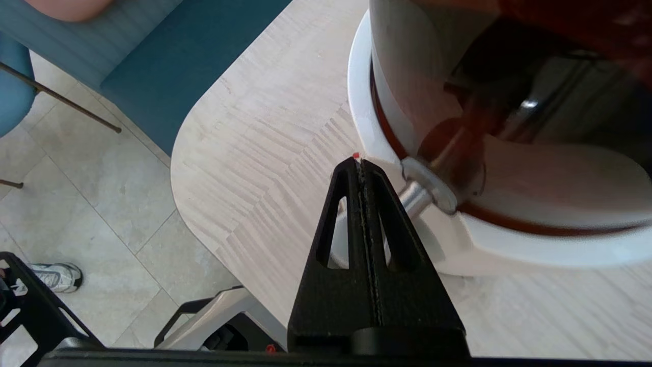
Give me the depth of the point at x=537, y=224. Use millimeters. 141
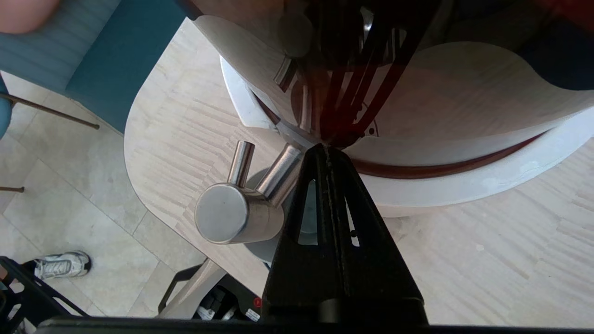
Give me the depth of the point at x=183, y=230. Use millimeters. 417
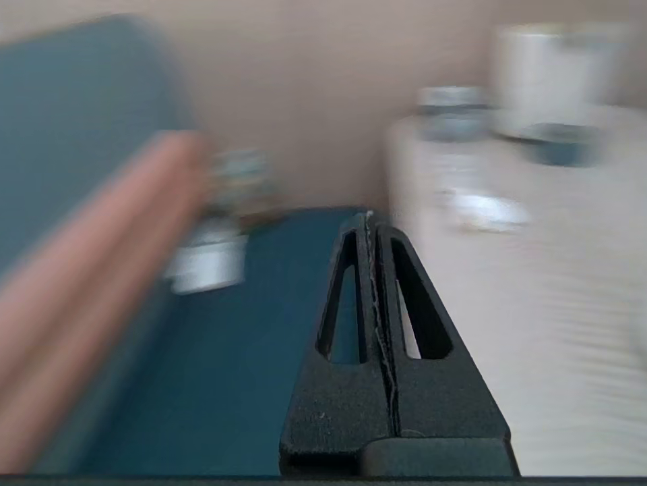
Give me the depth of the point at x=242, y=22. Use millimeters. 1257
